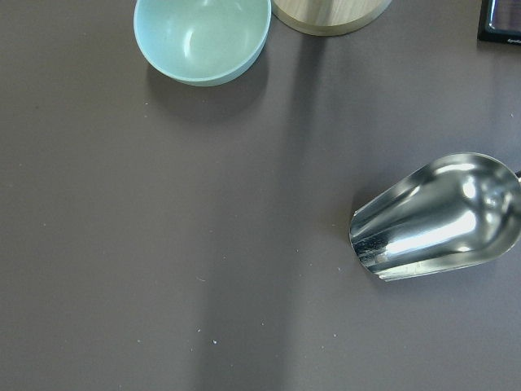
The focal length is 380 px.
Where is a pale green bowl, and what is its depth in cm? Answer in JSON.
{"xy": [202, 37], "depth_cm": 41.0}
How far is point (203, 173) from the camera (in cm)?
39.8
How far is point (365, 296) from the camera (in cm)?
36.3
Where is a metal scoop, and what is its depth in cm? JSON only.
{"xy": [435, 216], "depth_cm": 33.3}
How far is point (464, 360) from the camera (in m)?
0.345
